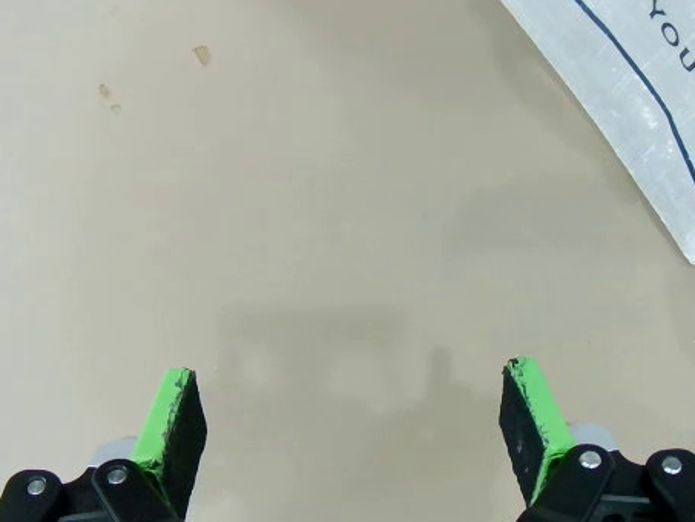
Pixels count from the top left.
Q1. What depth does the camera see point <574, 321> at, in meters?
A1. around 0.253 meters

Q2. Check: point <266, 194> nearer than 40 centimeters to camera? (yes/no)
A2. yes

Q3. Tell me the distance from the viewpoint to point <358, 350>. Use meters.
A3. around 0.265 meters

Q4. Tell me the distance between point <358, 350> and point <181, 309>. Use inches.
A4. around 3.6 inches

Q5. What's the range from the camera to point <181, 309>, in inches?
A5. around 10.9 inches

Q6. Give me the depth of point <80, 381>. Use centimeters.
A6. around 27.6 centimeters

